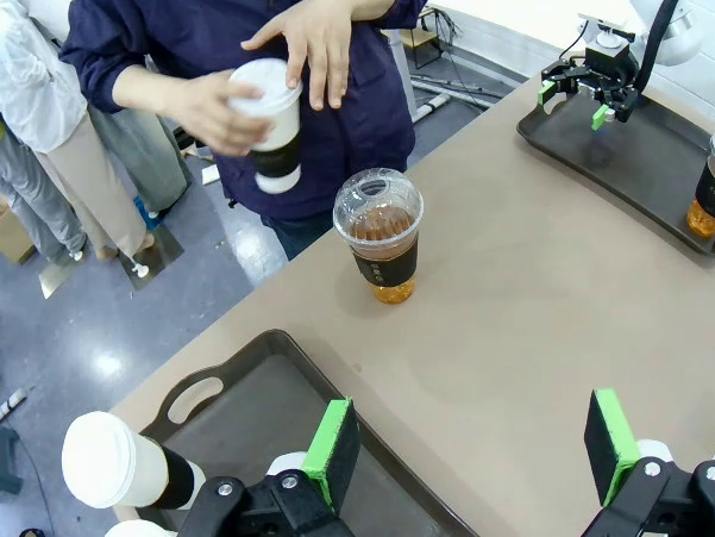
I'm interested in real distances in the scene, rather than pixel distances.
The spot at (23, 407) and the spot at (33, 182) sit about 1.05 metres from each other.
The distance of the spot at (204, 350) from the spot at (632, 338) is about 0.55 metres.
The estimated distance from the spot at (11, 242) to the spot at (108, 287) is 0.88 metres.
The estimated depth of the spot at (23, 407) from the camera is 1.51 metres.
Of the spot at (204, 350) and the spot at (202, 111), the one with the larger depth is the spot at (204, 350).
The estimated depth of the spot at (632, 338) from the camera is 0.45 metres.
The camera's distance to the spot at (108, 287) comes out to 1.80 metres.
